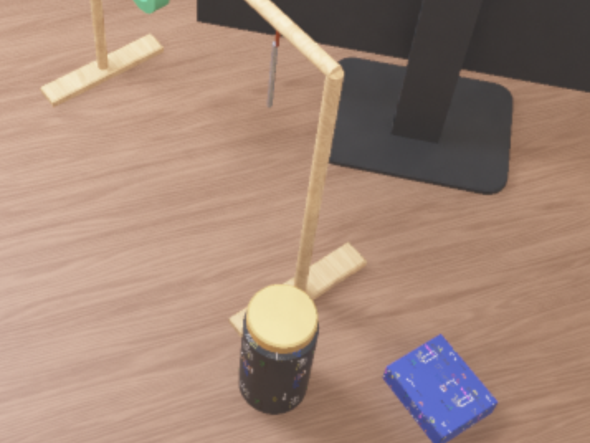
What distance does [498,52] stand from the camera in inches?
41.93

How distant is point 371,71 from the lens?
1219mm

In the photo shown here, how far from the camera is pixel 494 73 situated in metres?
1.092

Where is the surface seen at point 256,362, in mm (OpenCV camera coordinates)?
(-35, 125, 887)

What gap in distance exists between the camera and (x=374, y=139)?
1.159m

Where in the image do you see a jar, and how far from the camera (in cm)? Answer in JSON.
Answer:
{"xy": [278, 349], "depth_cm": 85.7}

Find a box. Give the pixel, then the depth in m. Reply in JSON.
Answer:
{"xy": [438, 390], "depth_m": 0.969}

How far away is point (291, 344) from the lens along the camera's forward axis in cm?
85.5

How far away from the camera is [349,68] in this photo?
1.220 meters

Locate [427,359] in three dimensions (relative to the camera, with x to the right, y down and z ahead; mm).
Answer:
(127, 133, 987)

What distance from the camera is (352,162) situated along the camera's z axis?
1137 mm

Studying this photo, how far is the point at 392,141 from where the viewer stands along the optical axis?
116.0 cm
